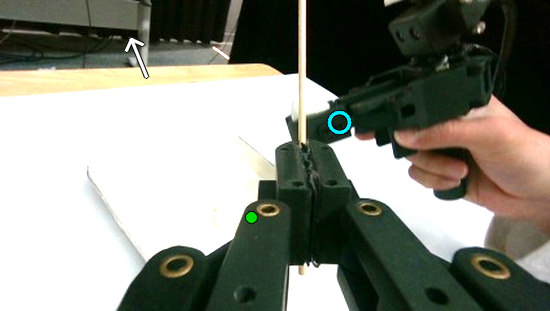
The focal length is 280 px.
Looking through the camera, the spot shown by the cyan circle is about twenty centimetres away.
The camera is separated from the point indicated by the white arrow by one hundred ninety-four centimetres.
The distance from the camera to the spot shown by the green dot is seven centimetres.
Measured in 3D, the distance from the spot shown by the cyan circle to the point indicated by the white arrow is two hundred eighteen centimetres.
